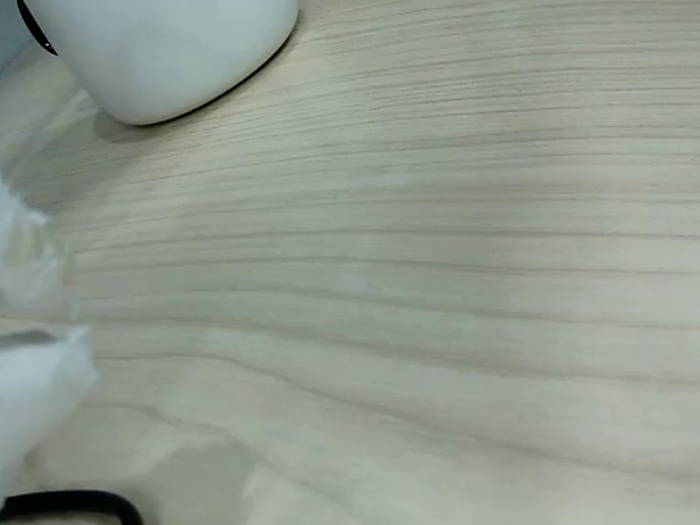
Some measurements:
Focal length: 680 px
Depth to the spot at (321,213), please. Tell me briefly.
Somewhere near 139 mm.
What's the front-to-back distance from the spot at (688,469) to the spot at (433,407), relative to the camera? Answer in a sentence.
I'd say 24 mm.
Say whether the spot at (289,6) is located less than 100 mm from the camera that shot this.
nope
How far from the camera would you say the spot at (396,397) is? Answer in a sentence.
Its depth is about 101 mm.
So how far away from us is the spot at (692,235) in this picture? Answer in a sentence.
It's about 96 mm away.
